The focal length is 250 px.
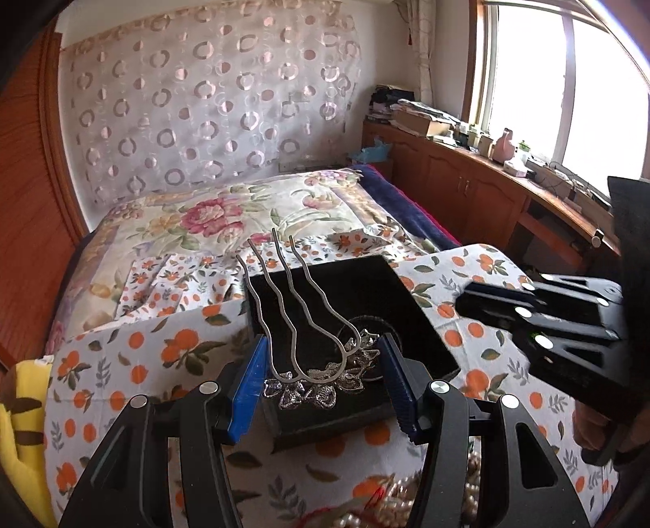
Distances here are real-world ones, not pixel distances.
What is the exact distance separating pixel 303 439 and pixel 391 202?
109.3 centimetres

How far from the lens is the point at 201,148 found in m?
1.537

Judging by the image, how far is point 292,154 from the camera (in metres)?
1.877

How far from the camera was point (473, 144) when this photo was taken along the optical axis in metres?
1.344

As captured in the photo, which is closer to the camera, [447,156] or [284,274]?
[284,274]

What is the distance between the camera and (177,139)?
139.9 centimetres

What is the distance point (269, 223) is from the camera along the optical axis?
0.891 metres

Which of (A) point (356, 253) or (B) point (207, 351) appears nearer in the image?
(B) point (207, 351)

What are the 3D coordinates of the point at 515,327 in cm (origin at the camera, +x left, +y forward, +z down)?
(-10.6, 10.7, 2.8)

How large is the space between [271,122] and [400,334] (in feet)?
6.407

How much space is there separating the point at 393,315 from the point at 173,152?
6.454 feet

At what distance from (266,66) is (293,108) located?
423 mm

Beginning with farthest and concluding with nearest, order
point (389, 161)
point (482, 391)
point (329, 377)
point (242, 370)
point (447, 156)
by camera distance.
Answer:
point (389, 161) → point (447, 156) → point (482, 391) → point (329, 377) → point (242, 370)

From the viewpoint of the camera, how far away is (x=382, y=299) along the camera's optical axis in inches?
8.87

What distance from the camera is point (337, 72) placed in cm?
149.9

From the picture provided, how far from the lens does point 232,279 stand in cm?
63.5

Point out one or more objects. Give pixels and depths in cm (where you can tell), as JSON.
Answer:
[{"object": "silver bangle", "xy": [372, 322]}, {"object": "yellow plush", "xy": [20, 426]}, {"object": "silver hair comb", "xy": [300, 396], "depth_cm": 11.0}, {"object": "wooden cabinet", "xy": [466, 182], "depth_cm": 121.7}, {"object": "black open box", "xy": [349, 284], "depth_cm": 23.1}]

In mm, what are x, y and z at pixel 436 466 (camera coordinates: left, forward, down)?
(-26, 42, 45)
